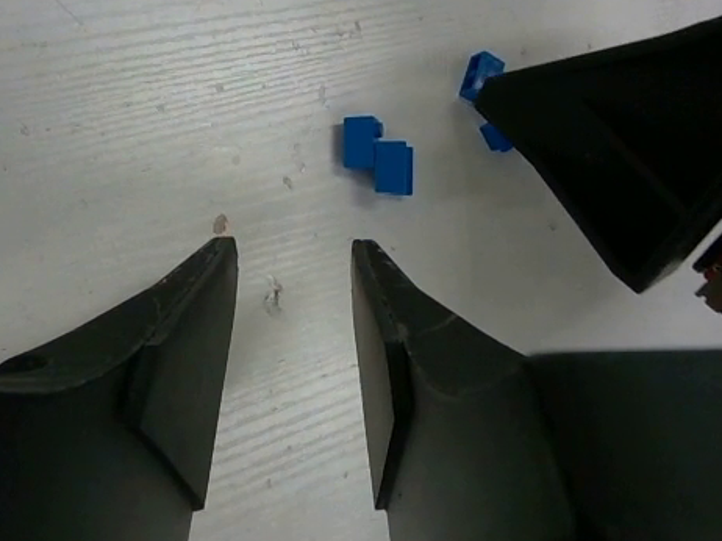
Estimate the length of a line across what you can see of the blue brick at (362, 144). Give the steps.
True span: about 1.6 cm
Edge pixels: (362, 116), (362, 168)
Span in pixels = 168 - 116 = 52 px
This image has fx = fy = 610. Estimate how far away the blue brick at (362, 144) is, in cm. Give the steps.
Depth = focal length * true span / span in pixels = 610 * 1.6 / 52 = 18.8 cm
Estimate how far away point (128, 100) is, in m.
0.172
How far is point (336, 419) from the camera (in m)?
0.188
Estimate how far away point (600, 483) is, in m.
0.030
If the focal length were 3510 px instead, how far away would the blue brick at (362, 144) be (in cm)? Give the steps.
Depth = focal length * true span / span in pixels = 3510 * 1.6 / 52 = 108.0 cm
